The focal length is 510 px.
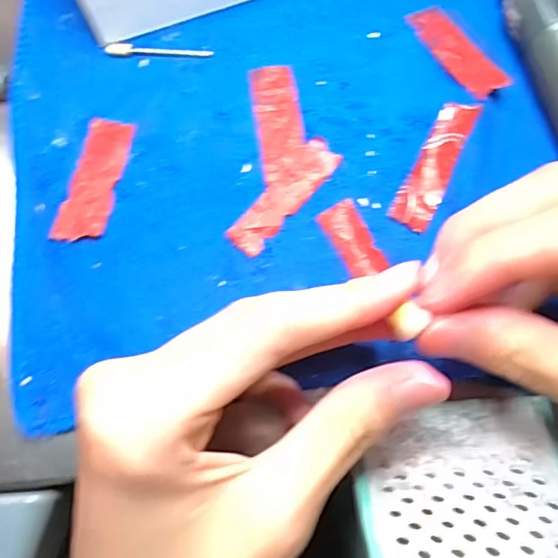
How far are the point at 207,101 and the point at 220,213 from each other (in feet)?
0.18

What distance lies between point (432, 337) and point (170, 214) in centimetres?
12.5

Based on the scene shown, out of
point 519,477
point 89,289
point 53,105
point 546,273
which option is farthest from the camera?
point 53,105

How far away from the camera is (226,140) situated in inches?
8.96

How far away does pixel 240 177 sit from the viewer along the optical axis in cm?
22.2

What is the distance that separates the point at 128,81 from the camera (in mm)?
237

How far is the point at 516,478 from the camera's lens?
0.17 meters

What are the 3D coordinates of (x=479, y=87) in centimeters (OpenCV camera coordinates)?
(8.7, -8.3, 22.1)

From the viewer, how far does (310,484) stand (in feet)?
0.47

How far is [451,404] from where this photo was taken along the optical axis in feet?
0.62

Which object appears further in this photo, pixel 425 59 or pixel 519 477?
pixel 425 59

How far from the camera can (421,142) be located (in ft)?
0.73

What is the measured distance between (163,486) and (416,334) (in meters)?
0.08

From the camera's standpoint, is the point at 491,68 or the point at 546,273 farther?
the point at 491,68

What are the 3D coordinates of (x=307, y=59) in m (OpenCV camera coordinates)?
(0.013, -0.102, 0.237)

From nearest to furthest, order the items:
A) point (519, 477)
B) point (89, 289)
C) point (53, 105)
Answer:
point (519, 477) < point (89, 289) < point (53, 105)

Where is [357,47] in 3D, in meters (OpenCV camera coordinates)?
(0.037, -0.109, 0.239)

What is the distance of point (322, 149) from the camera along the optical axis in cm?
22.4

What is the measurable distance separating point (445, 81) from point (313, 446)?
0.17 m

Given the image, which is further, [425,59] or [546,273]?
[425,59]

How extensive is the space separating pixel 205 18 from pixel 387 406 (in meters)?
0.20

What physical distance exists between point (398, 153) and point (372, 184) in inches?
0.72

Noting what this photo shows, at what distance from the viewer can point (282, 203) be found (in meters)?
0.22
